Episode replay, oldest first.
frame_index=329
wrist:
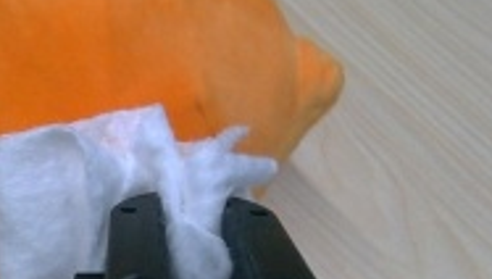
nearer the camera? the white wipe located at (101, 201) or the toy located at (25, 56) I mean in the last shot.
The white wipe.
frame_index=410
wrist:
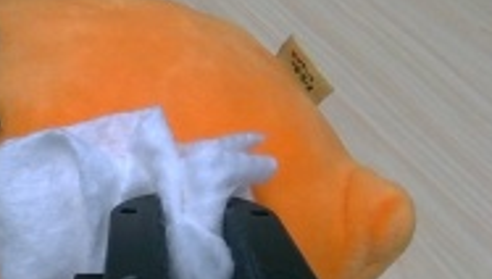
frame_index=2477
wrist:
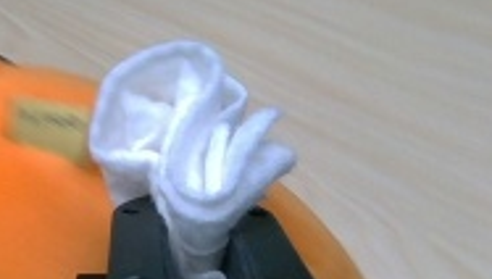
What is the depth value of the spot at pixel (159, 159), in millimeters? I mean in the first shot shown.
~96 mm.
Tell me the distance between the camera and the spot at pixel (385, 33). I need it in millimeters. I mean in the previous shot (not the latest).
~350 mm.
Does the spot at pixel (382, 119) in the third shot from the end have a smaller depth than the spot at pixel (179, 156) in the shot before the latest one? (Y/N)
N.
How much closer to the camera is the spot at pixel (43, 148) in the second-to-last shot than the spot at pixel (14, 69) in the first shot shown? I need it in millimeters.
29 mm.
